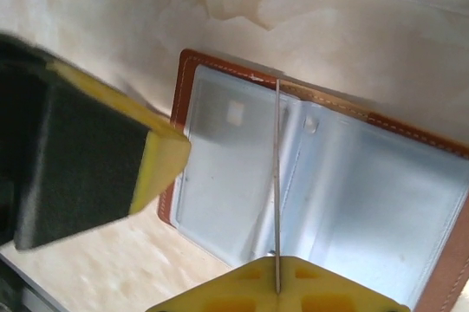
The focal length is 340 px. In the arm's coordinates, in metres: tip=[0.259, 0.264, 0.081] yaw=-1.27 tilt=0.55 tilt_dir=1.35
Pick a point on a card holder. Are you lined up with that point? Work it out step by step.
Card holder: at (394, 206)
Going straight down, the gripper lands at: (344, 205)
Gap right in the image ≈ 0.021 m
Gap up in the image ≈ 0.002 m
Image right, in the arm's axes = (cos(yaw), sin(yaw)) = (cos(-1.27), sin(-1.27)) = (0.296, -0.955)
Image up, in the arm's axes = (-sin(yaw), cos(yaw)) = (0.955, 0.296)
Move = gap right × image right + gap up × image up = 0.021 × (0.296, -0.955) + 0.002 × (0.955, 0.296) = (0.008, -0.019) m
Goal = tip + move = (0.259, 0.264) + (0.008, -0.019) = (0.267, 0.245) m
Length of the move = √(0.008² + (-0.019)²) = 0.021 m
Lined up (within 0.02 m)? 0.021 ≥ 0.02, so no
